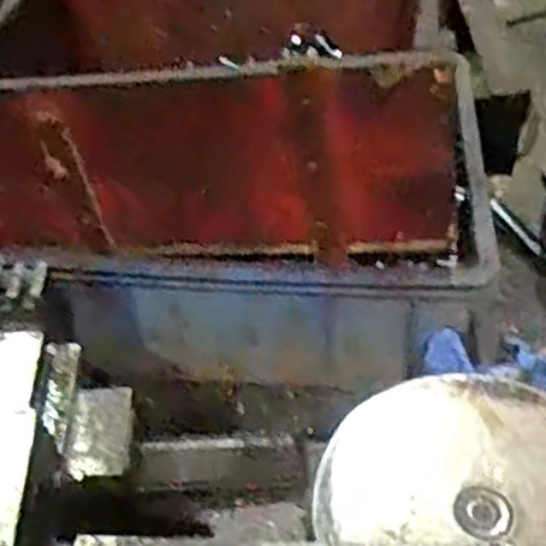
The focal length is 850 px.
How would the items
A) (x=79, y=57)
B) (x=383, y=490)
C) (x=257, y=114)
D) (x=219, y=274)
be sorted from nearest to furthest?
(x=383, y=490)
(x=257, y=114)
(x=219, y=274)
(x=79, y=57)

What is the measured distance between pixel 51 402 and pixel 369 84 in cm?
29.1

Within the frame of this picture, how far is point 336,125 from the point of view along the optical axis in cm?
54.9

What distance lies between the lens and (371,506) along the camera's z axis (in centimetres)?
49.6

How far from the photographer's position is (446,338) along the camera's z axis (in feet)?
2.149

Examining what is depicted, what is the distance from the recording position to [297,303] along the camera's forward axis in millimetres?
681

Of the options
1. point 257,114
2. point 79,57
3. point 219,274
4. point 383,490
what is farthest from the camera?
point 79,57

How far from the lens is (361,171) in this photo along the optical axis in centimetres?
57.0

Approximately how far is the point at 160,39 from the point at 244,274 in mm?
252

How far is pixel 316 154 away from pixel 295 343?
0.622ft

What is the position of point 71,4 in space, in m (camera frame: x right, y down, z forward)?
(-0.167, -0.222, 0.704)

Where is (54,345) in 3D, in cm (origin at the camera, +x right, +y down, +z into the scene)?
(-15.0, 5.0, 57.8)

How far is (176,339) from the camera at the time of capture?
2.307 ft

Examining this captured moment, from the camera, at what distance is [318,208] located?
0.598 m

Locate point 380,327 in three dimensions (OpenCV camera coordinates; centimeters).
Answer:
(8.9, 4.6, 70.6)

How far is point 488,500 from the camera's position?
49.6 centimetres

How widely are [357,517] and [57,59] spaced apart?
1.472ft

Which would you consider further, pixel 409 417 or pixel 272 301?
pixel 272 301

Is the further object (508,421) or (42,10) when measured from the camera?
(42,10)

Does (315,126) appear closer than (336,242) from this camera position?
Yes

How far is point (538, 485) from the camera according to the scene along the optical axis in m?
0.504

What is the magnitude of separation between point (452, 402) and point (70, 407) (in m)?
0.247

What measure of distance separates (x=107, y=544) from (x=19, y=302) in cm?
18.8
